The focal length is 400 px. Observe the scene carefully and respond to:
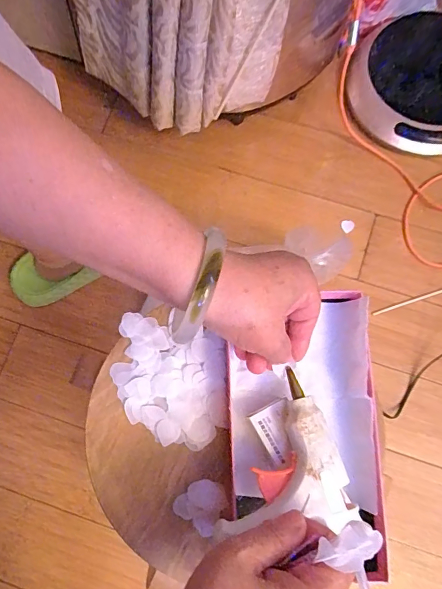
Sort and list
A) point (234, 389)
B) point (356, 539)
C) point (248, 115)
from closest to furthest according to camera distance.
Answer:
point (356, 539) → point (234, 389) → point (248, 115)

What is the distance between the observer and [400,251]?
0.753m

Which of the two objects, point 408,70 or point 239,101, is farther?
point 408,70

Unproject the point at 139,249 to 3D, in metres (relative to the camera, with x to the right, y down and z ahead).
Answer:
(-0.049, -0.023, 0.234)

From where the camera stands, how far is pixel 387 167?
0.796 metres

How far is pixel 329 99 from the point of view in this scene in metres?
0.801

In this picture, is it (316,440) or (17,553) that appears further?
(17,553)

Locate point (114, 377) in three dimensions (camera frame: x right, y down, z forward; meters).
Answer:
(-0.096, 0.076, 0.339)

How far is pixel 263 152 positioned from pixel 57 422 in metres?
0.591

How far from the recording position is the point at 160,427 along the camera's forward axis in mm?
329

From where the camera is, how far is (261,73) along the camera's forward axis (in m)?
0.655

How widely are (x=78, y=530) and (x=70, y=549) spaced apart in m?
0.031

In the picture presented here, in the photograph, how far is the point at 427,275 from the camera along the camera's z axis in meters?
0.738

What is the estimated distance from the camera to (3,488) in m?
0.555

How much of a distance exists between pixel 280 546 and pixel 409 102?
2.735 feet

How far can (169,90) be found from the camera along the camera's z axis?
608mm

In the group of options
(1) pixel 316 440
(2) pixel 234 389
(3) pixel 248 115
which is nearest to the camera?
(1) pixel 316 440

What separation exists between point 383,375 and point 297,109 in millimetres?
484

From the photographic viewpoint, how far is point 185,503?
0.310m

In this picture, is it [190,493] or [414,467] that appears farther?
[414,467]

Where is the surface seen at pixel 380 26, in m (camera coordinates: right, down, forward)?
(0.265, -0.456, 0.840)

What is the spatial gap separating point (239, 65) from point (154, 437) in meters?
0.529

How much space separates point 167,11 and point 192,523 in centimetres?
54.5
